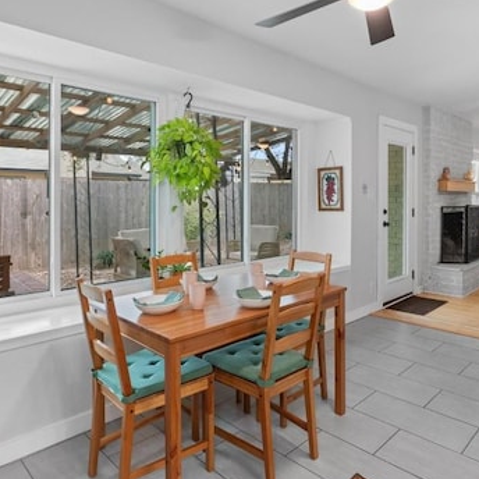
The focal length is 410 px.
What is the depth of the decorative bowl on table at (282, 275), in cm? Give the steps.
Opposite edges: (266, 280), (298, 272)
Physical size: about 21.5 cm
Size in the image = sqrt((298 - 266)^2 + (280 - 272)^2) = 33 px
Depth = focal length * physical size / size in the image = 410 * 21.5 / 33 = 267.1 cm
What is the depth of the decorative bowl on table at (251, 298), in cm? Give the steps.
Opposite edges: (236, 297), (271, 297)
Physical size: about 18.7 cm
Size in the image = 271 - 236 = 35 px
Depth = focal length * physical size / size in the image = 410 * 18.7 / 35 = 219.1 cm
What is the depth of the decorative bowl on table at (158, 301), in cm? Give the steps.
Opposite edges: (134, 304), (183, 298)
Physical size: about 25.3 cm
Size in the image = sqrt((183 - 134)^2 + (304 - 298)^2) = 49 px
Depth = focal length * physical size / size in the image = 410 * 25.3 / 49 = 211.7 cm
